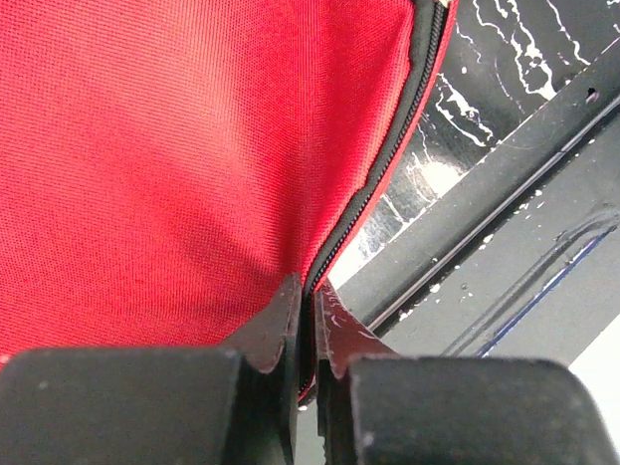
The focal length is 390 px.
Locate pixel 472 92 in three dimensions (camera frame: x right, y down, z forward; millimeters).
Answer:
(105, -91, 250)

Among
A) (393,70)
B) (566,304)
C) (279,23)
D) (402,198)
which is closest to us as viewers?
(393,70)

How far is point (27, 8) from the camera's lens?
0.422 ft

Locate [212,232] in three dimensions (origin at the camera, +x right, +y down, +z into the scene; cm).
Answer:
(-3.8, 0.0, 15.2)

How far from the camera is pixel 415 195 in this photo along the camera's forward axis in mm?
246

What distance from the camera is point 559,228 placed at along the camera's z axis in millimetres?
270

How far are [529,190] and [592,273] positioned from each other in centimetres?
7.7

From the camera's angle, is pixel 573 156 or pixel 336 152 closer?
pixel 336 152

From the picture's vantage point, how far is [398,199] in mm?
243

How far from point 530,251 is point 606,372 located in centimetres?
26.7

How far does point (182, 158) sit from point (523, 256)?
0.233 meters

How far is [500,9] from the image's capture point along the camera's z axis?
0.819 ft

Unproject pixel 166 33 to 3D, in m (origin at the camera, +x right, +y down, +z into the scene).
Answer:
(-0.052, -0.072, 0.139)

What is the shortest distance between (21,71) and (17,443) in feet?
0.463

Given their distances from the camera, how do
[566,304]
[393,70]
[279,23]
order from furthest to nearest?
[566,304] → [279,23] → [393,70]

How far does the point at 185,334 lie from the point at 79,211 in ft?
0.200

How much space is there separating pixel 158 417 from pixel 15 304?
145mm

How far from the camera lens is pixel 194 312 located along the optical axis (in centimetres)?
15.3

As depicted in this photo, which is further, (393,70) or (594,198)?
(594,198)

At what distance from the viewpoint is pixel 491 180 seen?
0.907 ft

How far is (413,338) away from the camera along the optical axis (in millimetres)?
251

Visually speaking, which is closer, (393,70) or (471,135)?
(393,70)

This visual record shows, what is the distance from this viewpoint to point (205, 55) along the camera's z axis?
0.477 feet
